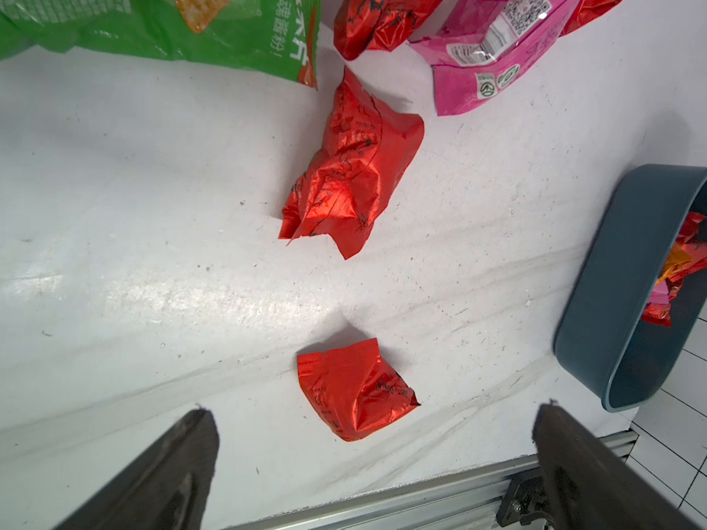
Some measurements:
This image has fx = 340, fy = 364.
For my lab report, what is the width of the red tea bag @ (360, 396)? 55 mm
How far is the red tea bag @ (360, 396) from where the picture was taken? 219 mm
